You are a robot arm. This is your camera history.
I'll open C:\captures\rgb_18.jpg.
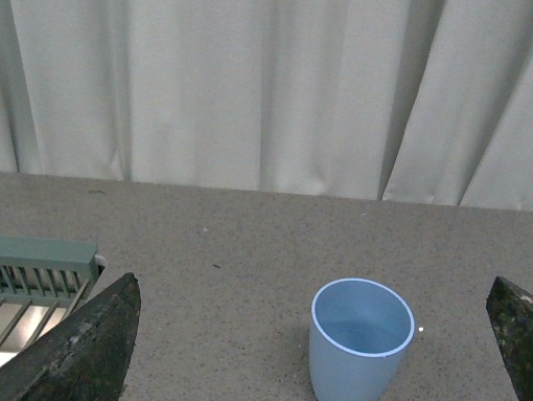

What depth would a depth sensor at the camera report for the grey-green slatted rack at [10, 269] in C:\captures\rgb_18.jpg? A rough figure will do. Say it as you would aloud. twenty inches
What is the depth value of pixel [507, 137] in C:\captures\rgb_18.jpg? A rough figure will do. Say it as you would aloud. twenty-three inches
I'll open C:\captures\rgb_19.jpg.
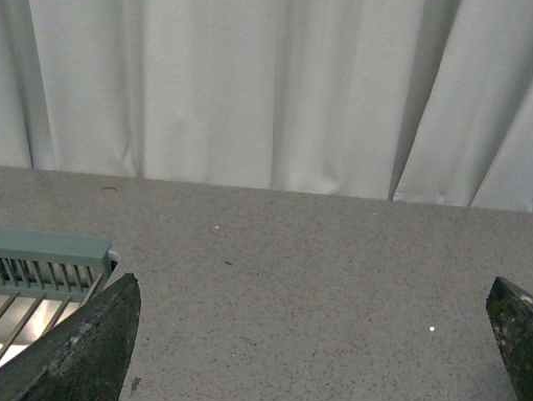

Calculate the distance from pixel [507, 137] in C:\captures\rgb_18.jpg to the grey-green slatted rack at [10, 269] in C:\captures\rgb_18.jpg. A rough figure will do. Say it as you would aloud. twenty-seven inches
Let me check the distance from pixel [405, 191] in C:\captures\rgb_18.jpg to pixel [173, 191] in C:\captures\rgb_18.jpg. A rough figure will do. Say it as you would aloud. fourteen inches
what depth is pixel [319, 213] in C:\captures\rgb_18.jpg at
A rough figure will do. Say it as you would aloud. twenty-five inches
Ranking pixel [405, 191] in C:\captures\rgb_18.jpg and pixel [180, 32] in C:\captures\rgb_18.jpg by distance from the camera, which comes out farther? pixel [405, 191] in C:\captures\rgb_18.jpg
